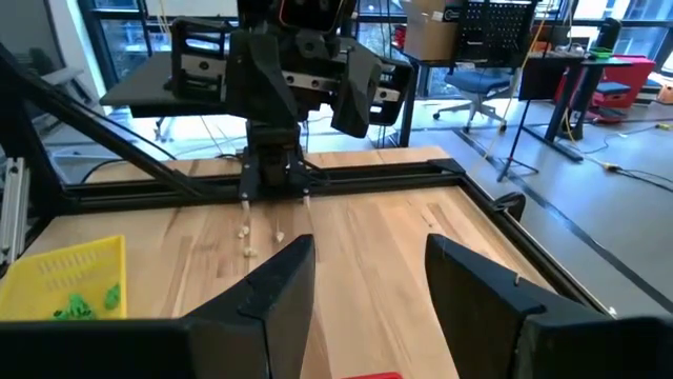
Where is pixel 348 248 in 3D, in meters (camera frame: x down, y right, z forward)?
(0.090, 0.009, 0.513)

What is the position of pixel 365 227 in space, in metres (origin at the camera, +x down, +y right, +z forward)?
(0.064, 0.037, 0.560)

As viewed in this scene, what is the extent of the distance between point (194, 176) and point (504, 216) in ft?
1.86

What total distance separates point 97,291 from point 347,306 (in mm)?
314

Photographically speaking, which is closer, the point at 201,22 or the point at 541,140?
the point at 201,22

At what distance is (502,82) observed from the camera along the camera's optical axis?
306.8 centimetres

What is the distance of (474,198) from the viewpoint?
636mm

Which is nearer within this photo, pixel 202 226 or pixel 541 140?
pixel 202 226

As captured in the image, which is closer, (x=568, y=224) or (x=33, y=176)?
(x=33, y=176)

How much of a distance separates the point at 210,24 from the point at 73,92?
2.21m

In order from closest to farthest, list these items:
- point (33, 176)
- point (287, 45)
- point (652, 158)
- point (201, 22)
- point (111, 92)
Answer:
point (201, 22) < point (287, 45) < point (33, 176) < point (111, 92) < point (652, 158)

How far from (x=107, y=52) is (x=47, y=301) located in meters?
3.37

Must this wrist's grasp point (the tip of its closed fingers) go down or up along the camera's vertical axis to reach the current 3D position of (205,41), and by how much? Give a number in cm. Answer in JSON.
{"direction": "up", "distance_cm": 12.3}

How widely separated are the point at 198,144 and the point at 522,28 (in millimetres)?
2347

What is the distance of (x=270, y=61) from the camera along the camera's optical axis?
22.4 cm

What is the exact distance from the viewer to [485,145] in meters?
2.99

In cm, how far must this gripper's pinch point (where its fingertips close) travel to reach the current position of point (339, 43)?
20.4

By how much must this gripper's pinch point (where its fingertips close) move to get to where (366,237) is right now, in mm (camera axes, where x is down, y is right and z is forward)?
(58, 27, 430)

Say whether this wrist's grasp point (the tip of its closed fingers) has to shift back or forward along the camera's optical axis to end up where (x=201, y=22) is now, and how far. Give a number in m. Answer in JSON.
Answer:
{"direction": "forward", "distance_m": 0.125}

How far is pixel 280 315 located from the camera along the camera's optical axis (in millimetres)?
66

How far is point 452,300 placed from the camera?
8.5cm

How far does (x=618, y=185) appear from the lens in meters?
2.49

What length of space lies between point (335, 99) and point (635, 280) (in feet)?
6.86

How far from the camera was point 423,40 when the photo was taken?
2.13 metres

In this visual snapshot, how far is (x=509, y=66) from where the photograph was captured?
2.22 meters

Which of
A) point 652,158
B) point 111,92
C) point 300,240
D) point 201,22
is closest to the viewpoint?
point 300,240

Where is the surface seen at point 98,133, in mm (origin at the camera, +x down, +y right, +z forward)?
(-84, -368, 507)
